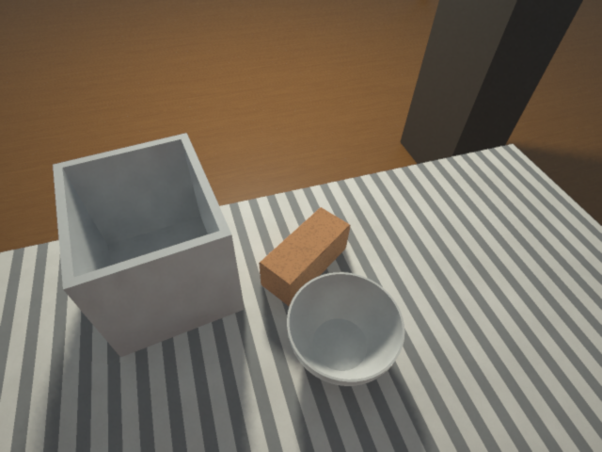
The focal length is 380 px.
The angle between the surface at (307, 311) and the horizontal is 58°.
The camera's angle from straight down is 40°.
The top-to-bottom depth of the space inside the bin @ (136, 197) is 106 mm.
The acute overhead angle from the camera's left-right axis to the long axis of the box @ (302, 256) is 50°.
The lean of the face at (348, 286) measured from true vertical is 17°.
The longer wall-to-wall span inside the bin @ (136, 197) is 118 mm.
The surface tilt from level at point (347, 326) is 1°.
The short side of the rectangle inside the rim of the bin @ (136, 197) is 100 mm.
